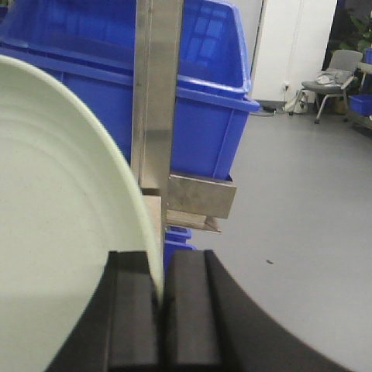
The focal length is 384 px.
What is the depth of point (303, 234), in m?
1.887
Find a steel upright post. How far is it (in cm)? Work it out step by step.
Pixel: (157, 93)
Endpoints: (132, 126), (171, 127)
Size in the image = √((171 − 132)² + (127 − 126)²) = 39 px
Physical size ≈ 6.1 cm
Depth = focal length × physical size ÷ size in the image = 384 × 6.1 ÷ 39 = 60.1 cm
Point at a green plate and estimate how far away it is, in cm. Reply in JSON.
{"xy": [14, 210], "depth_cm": 16.4}
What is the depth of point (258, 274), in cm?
158.9
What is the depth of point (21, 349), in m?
0.159
